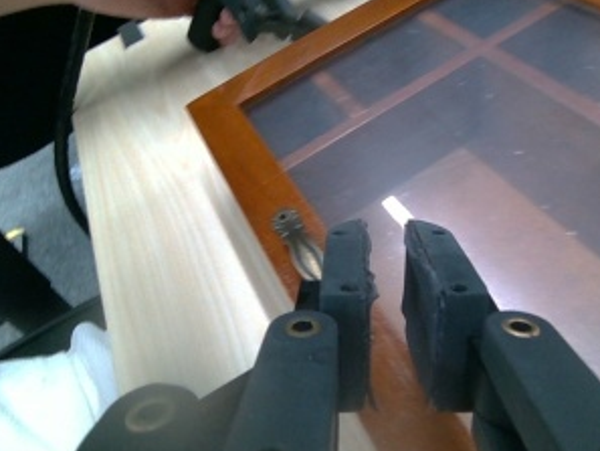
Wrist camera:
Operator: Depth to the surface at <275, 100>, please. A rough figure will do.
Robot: about 236 millimeters
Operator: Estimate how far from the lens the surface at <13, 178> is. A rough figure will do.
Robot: about 1706 millimeters
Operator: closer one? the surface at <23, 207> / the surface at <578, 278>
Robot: the surface at <578, 278>
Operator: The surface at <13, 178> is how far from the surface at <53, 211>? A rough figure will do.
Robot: about 332 millimeters
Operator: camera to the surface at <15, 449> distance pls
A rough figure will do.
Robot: about 276 millimeters
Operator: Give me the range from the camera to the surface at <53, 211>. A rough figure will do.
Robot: about 1512 millimeters
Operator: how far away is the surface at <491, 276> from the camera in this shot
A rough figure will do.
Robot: about 165 millimeters
